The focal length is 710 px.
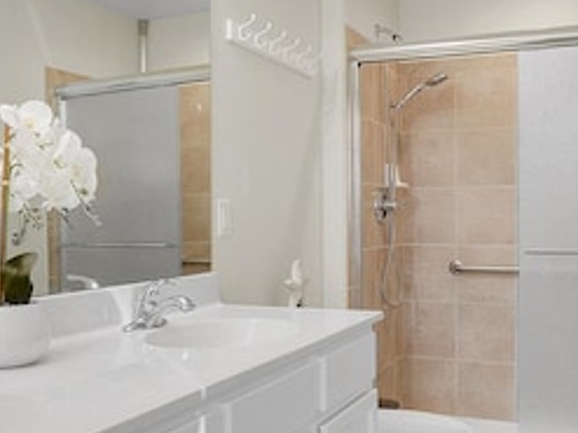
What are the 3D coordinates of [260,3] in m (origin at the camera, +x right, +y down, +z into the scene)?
(-0.10, -0.76, 2.51)

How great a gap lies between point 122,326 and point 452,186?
7.87 ft

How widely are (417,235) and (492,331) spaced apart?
65 cm

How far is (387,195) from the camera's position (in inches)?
139

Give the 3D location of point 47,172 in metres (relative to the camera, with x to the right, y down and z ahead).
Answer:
(-0.49, -0.09, 1.45)

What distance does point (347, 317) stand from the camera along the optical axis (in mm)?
1952

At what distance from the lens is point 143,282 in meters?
1.98

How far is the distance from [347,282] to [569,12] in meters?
1.79

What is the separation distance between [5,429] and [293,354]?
0.65 meters

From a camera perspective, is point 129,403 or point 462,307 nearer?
point 129,403

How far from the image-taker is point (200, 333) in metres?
1.91

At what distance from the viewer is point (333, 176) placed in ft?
9.95

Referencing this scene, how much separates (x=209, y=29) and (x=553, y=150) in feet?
4.85

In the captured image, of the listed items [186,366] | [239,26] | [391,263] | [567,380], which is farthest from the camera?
[391,263]

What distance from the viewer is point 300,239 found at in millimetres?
2817

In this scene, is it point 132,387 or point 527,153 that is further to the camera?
point 527,153

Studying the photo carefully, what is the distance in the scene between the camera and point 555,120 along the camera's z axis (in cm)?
280

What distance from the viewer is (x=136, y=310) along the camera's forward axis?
1918 millimetres

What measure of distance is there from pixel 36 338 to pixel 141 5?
1.04m

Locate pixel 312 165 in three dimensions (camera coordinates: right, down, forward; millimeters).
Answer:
(102, -215, 2944)

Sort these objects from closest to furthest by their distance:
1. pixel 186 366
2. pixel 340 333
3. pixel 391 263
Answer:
pixel 186 366 < pixel 340 333 < pixel 391 263

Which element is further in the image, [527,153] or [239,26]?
[527,153]

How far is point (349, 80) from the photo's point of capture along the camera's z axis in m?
3.08
